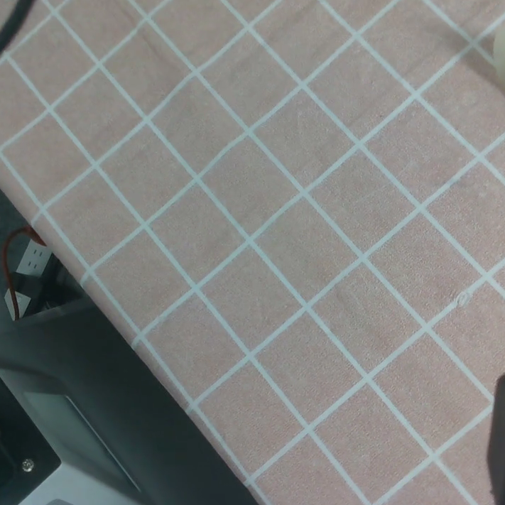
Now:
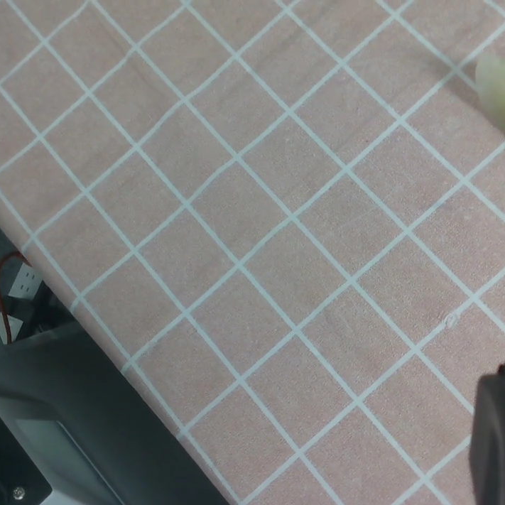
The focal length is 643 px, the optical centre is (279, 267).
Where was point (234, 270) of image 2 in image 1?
[244, 246]
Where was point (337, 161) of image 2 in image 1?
[350, 136]
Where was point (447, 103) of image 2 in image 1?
[464, 77]
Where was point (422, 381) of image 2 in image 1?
[433, 359]
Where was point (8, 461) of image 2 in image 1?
[17, 433]
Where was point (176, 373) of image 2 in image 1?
[185, 348]
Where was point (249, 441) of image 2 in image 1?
[258, 416]
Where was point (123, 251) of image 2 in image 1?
[134, 226]
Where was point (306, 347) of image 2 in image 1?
[316, 324]
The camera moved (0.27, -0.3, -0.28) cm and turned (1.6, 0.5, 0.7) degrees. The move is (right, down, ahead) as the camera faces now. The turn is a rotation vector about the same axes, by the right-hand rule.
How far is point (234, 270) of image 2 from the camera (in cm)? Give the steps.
Match in image 1: (244, 246)
Lens distortion: small
Corrected for the turn = (244, 246) rotated by (-1.6, -0.5, -0.7) degrees = (238, 264)
Disparity in y = 264 - 270 = -6 px, too small to triangulate
Depth by eye: about 35.5 cm
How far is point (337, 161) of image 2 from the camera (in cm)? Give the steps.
Match in image 1: (350, 136)
Lens distortion: small
Corrected for the turn = (350, 136) rotated by (-1.6, -0.5, -0.7) degrees = (342, 154)
Disparity in y = 154 - 161 = -7 px, too small to triangulate
Depth by eye: about 35.5 cm
